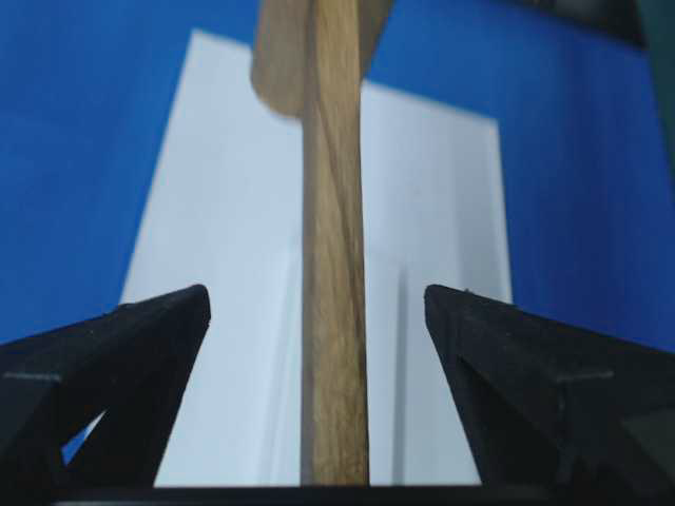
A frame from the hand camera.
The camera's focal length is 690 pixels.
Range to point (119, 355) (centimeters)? About 10.0 centimeters.
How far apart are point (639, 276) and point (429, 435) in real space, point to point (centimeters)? About 19.8 centimeters.
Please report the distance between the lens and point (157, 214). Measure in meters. About 0.360 meters.
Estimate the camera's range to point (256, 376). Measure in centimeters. About 33.6 centimeters.
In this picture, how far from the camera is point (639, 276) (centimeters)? About 44.8 centimeters.
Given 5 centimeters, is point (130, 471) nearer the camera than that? No.
